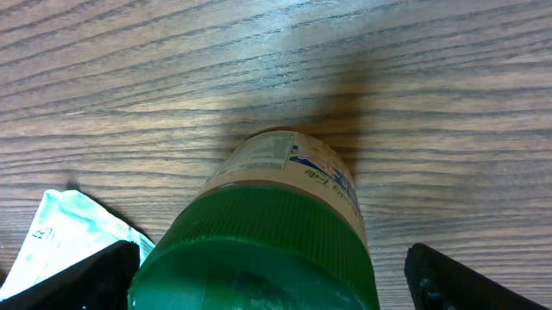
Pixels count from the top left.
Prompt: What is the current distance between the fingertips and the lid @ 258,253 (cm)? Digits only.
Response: 3.3

